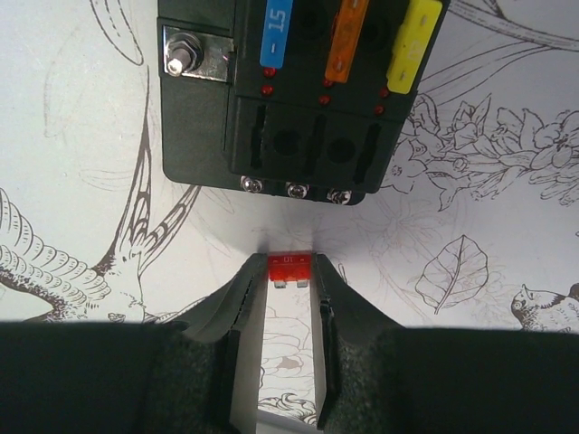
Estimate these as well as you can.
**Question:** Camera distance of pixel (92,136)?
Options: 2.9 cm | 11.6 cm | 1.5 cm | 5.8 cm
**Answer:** 11.6 cm

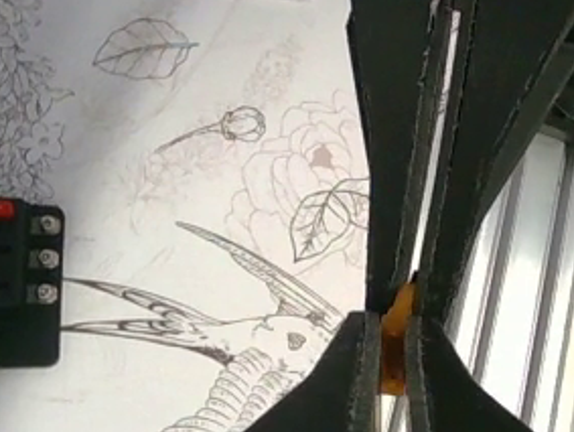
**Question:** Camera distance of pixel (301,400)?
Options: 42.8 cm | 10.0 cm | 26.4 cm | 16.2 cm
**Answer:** 10.0 cm

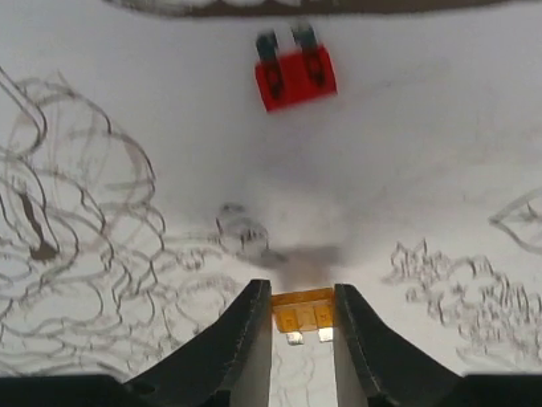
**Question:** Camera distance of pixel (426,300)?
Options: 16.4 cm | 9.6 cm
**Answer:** 16.4 cm

